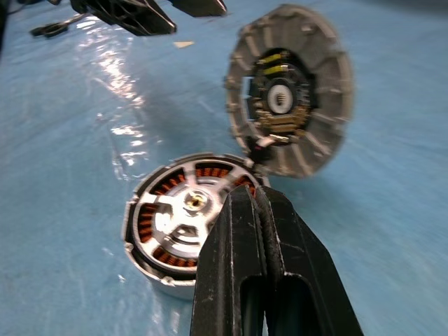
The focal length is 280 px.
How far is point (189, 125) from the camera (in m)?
0.271
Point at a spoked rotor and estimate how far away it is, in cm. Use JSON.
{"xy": [183, 207], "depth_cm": 17.5}
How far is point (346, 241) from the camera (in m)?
0.173
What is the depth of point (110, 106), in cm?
31.5
